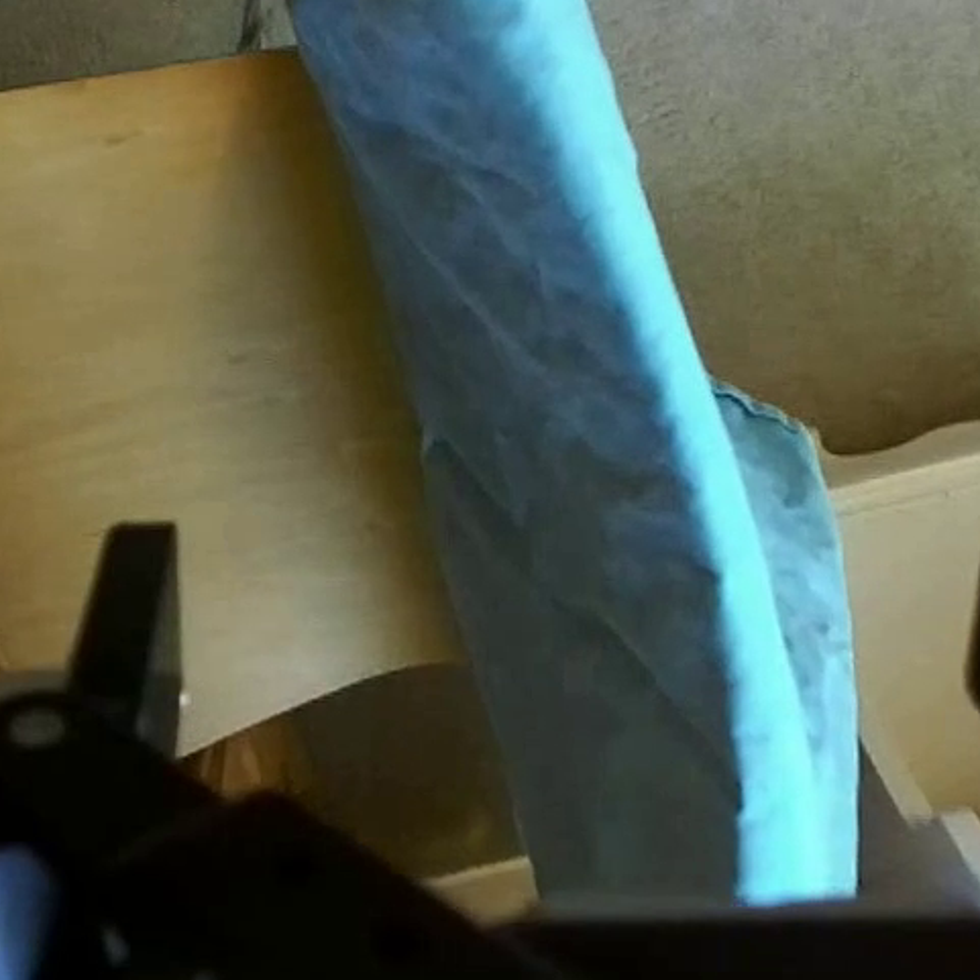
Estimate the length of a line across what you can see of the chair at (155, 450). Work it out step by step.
True size ≈ 37.6 cm
Edge pixels: (47, 87), (238, 727)
Size in pixels = √((238 − 47)² + (727 − 87)²) = 668 px
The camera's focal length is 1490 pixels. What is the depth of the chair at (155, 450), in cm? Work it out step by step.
Depth = focal length × true size / size in pixels = 1490 × 37.6 / 668 = 83.9 cm
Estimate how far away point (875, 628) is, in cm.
114.1
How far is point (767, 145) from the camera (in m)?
1.127
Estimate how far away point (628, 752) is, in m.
0.531
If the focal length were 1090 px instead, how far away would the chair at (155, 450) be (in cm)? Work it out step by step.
Depth = focal length × true size / size in pixels = 1090 × 37.6 / 668 = 61.4 cm
